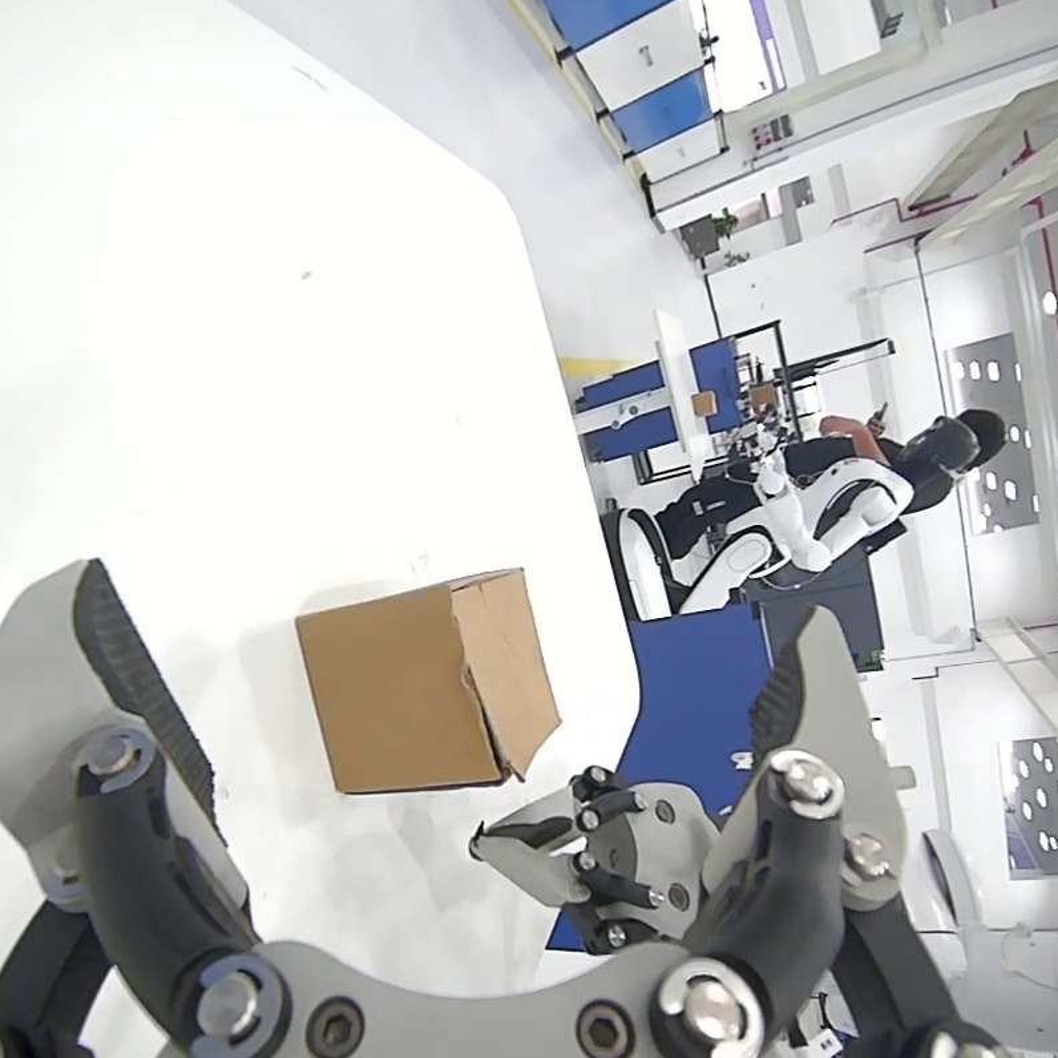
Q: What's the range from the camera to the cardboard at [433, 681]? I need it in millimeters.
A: Roughly 257 mm
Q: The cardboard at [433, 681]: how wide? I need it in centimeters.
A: Roughly 10.5 cm
